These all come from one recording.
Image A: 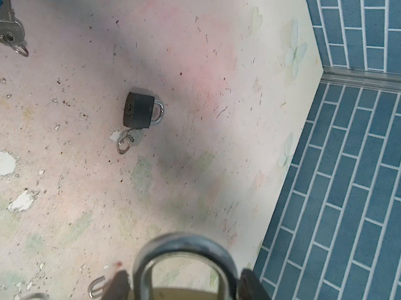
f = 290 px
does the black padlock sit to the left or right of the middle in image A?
left
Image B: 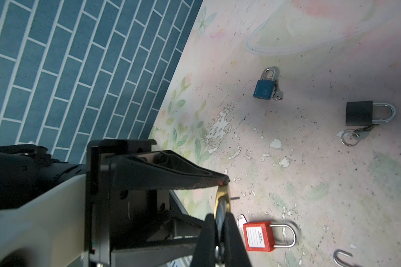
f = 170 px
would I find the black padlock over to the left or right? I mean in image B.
right
